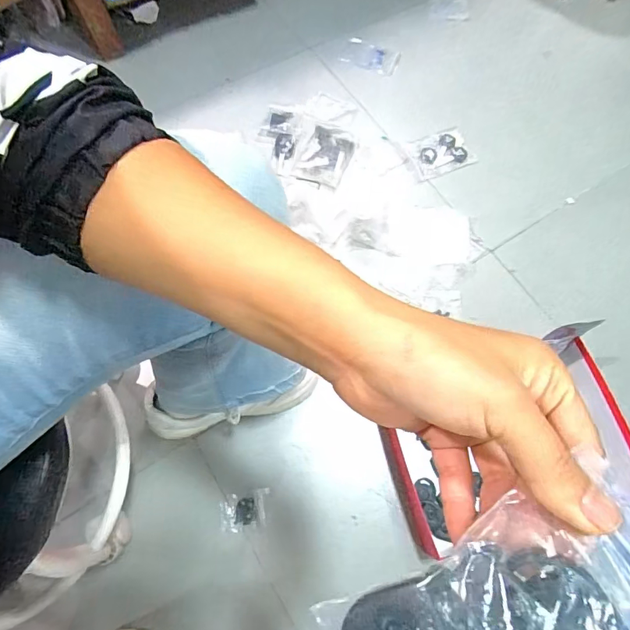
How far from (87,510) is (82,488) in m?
0.031

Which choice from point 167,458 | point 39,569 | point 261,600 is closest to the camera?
point 39,569

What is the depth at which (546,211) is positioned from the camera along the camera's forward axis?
31.42 inches

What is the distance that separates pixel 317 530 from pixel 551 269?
1.991 ft

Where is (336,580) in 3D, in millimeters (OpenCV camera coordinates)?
(29, 355, 563)

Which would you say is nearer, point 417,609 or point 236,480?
point 417,609

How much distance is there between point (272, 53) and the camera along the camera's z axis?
893 millimetres

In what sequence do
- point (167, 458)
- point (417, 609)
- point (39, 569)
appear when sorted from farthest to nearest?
point (167, 458)
point (39, 569)
point (417, 609)

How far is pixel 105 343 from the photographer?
10.61 inches

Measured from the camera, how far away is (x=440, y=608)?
13.4 cm

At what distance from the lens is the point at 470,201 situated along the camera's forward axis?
0.793 m

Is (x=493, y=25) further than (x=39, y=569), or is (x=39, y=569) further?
(x=493, y=25)

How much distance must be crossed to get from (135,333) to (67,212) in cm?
9.9

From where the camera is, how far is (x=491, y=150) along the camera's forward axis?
830 mm

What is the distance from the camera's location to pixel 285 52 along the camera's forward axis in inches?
35.22

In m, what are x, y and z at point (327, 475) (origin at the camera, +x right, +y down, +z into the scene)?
(0.018, 0.230, 0.601)

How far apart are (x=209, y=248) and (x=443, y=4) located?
1.093 metres

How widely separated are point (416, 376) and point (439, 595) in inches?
2.75

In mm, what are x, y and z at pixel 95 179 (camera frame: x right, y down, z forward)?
(-94, -58, 181)

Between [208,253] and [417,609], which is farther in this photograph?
[208,253]

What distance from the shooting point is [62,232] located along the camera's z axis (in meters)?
0.193

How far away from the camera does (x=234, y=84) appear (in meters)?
0.900

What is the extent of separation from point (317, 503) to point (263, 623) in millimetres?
159
